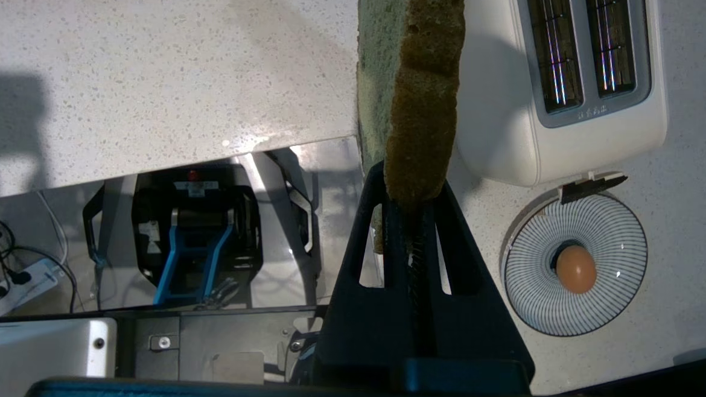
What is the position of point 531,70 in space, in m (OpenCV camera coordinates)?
(0.123, -0.088, 0.262)

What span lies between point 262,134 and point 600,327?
483mm

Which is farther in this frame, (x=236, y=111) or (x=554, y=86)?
(x=236, y=111)

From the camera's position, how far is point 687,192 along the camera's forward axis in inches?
18.66

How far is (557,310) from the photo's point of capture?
485 mm

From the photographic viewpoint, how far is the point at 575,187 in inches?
17.35

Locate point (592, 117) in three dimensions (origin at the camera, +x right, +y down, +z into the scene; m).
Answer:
(0.173, -0.059, 0.272)

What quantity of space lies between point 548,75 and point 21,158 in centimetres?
49.9

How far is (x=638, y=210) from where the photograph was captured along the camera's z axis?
1.559ft

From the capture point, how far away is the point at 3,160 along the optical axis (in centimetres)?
40.3

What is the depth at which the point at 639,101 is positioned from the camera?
272 millimetres

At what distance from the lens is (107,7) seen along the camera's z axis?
37.9 cm

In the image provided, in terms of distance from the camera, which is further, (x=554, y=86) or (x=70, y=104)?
(x=70, y=104)

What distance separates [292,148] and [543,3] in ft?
0.921

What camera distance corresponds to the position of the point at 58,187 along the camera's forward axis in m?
0.421

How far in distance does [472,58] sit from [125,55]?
33.4 cm

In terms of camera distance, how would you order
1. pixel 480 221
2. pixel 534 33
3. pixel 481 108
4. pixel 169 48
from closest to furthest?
1. pixel 534 33
2. pixel 481 108
3. pixel 169 48
4. pixel 480 221

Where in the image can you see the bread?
(410,78)

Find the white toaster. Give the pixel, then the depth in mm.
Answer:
(583, 64), 265 mm

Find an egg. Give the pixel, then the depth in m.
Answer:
(575, 269), 0.459 m
